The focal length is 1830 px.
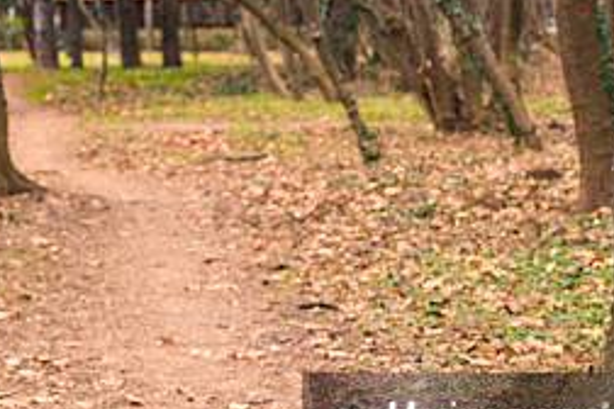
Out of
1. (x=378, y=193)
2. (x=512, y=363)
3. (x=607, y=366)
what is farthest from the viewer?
(x=378, y=193)

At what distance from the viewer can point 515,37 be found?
22922 millimetres

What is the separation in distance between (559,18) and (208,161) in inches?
343

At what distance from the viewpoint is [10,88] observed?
38861 millimetres

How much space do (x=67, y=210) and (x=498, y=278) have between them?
5815 millimetres

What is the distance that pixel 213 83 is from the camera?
38.4m

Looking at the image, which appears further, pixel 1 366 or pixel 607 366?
pixel 1 366

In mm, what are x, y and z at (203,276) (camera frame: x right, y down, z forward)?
(-775, 538, 13728)

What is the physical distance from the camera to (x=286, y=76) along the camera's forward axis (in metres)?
36.6

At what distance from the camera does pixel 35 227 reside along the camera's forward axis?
15918 millimetres

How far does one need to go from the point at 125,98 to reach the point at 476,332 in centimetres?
2553

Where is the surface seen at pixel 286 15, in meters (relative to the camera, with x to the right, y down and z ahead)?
(-0.47, -4.16, 40.72)

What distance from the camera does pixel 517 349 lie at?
993 centimetres

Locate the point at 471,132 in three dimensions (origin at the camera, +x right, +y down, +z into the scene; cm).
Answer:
(208, -91, 2358)

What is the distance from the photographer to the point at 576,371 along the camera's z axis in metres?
8.97

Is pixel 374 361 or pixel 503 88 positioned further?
pixel 503 88

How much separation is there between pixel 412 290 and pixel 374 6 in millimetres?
13238

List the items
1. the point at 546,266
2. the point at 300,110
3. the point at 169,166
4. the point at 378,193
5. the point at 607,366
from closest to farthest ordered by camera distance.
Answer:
the point at 607,366
the point at 546,266
the point at 378,193
the point at 169,166
the point at 300,110

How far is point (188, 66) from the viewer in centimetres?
4505

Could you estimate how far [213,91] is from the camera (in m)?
37.4

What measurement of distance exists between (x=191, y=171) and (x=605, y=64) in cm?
760

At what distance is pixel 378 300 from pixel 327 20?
26946mm

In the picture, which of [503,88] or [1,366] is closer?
[1,366]
